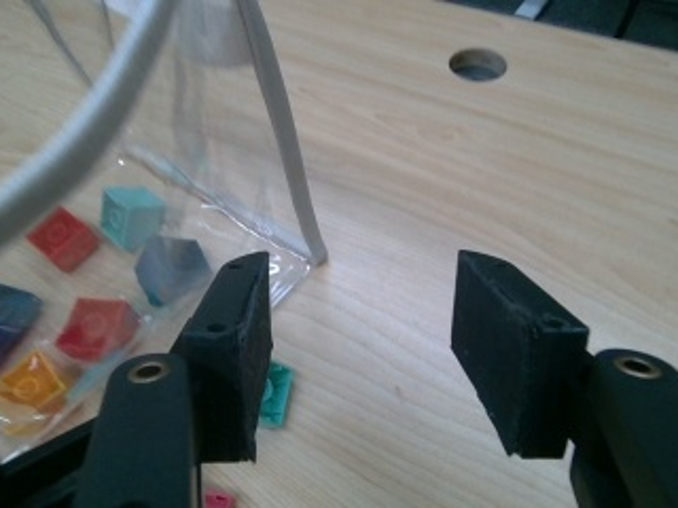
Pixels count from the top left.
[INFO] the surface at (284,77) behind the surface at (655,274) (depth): 5.1 inches
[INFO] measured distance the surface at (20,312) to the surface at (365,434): 8.6 inches
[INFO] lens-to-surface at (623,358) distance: 2.7 inches
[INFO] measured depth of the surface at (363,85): 15.6 inches
